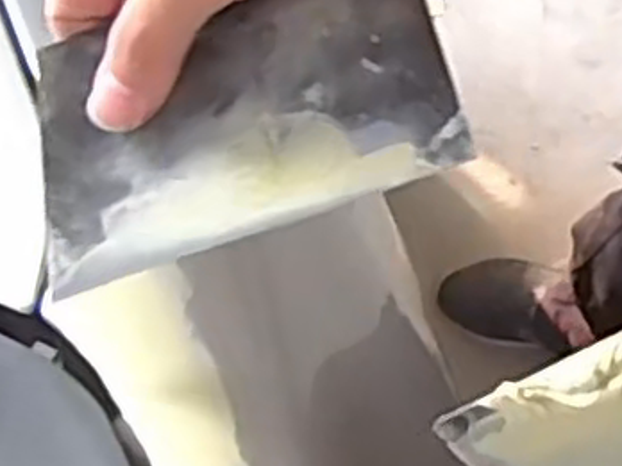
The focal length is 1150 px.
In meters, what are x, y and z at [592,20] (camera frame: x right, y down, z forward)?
(0.360, -0.272, 1.457)

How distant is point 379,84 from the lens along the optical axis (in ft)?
1.07

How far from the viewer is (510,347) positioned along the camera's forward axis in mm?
1294

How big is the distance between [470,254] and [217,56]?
3.323 ft

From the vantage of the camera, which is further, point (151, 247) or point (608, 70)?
point (608, 70)

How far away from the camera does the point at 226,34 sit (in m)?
0.34

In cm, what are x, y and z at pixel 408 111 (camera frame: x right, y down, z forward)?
(2.8, -3.4, 32.4)

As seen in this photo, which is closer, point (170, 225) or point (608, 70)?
point (170, 225)

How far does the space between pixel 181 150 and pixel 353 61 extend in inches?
2.29

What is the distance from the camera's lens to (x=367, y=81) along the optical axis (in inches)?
12.88

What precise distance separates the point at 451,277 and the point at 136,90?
3.327 ft

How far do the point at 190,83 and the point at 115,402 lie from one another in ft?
0.35

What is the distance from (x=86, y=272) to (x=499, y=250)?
3.339ft

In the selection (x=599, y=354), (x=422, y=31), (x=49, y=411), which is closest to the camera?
(x=599, y=354)

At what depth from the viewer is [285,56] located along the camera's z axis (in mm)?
333

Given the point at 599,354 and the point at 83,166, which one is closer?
the point at 599,354

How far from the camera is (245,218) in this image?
0.34 m

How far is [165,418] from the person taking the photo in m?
0.37

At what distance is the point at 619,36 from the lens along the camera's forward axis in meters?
1.45

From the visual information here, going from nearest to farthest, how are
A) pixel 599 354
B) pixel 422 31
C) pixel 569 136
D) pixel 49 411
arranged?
1. pixel 599 354
2. pixel 422 31
3. pixel 49 411
4. pixel 569 136

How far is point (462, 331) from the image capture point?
1297 mm

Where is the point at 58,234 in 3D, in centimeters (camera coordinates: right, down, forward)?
(-7.7, 0.0, 35.6)
